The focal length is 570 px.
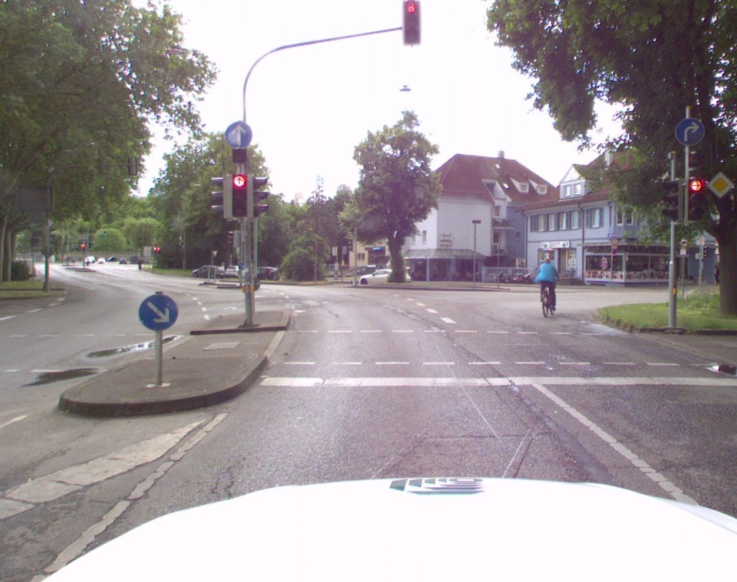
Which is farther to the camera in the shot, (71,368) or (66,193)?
(66,193)

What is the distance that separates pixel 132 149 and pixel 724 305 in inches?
1073

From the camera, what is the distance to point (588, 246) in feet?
156

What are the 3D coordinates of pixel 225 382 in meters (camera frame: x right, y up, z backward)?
(-1.60, -1.03, -6.87)

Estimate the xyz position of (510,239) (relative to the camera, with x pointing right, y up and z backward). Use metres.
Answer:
(15.98, 5.67, -61.79)

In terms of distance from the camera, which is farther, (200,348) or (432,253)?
(432,253)

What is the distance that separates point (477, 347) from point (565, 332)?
3.40 metres

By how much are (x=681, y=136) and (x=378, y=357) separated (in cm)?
830

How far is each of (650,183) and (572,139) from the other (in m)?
2.87

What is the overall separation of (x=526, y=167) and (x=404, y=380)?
212 feet

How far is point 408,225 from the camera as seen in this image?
135 feet

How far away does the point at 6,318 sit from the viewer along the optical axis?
18066mm

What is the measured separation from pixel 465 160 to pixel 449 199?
8.44 meters

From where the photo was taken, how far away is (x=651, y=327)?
40.4 ft

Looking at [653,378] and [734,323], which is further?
[734,323]

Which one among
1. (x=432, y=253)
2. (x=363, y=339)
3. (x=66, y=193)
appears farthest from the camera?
(x=432, y=253)

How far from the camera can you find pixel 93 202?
155 feet

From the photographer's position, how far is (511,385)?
7.06 meters

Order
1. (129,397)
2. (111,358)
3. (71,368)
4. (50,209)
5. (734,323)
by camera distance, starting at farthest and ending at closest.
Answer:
(50,209), (734,323), (111,358), (71,368), (129,397)

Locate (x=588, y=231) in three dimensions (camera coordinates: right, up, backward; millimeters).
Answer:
(19209, 5108, -47483)

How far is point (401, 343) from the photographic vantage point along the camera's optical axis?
10617 mm

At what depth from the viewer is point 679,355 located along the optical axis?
30.5ft

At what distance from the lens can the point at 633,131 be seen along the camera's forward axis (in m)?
17.1
